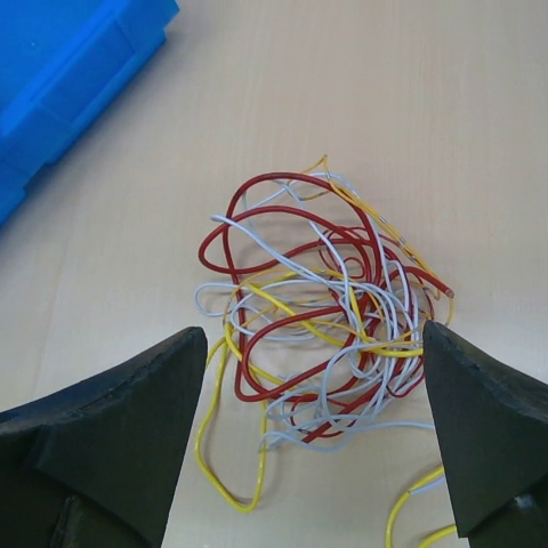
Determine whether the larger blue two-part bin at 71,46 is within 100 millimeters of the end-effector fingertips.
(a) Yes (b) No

b

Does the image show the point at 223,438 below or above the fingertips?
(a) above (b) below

b

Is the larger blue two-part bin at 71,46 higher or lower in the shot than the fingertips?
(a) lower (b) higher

b

